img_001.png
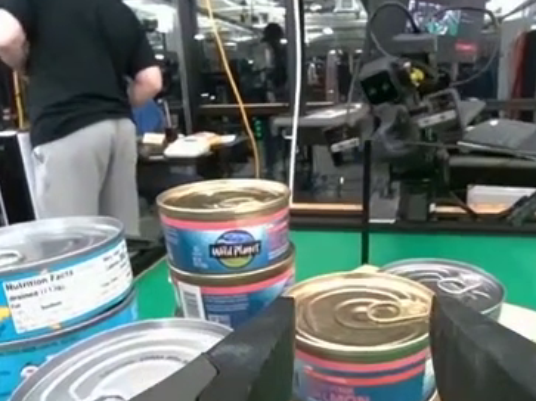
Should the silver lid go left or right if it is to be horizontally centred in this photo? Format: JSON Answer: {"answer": "right"}
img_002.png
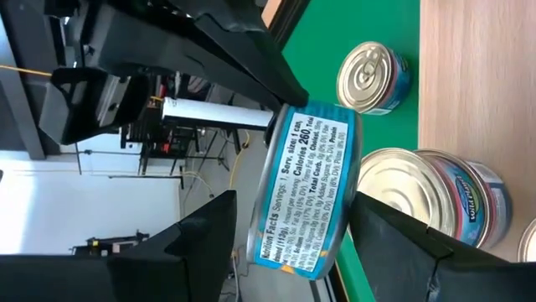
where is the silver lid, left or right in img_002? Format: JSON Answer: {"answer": "right"}
